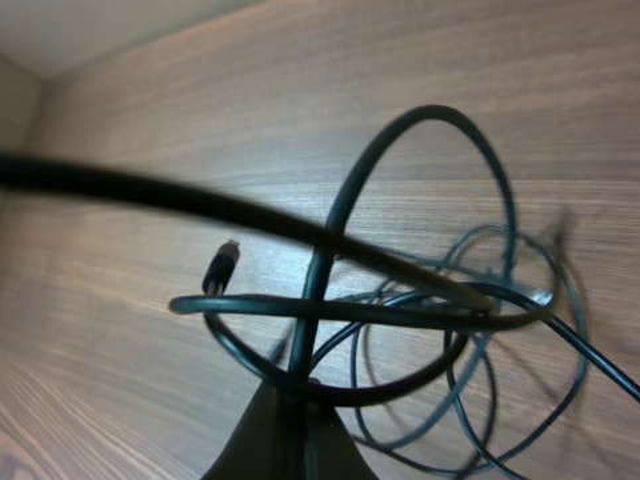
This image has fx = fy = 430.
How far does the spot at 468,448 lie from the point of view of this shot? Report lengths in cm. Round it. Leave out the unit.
27
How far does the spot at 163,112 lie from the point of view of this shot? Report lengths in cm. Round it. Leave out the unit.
56
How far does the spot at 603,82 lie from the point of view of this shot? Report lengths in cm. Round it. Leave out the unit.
29
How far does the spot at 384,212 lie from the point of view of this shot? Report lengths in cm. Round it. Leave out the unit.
35
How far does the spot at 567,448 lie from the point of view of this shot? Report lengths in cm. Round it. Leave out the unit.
25
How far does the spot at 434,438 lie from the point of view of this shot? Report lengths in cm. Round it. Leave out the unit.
28
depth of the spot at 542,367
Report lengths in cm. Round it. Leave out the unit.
26
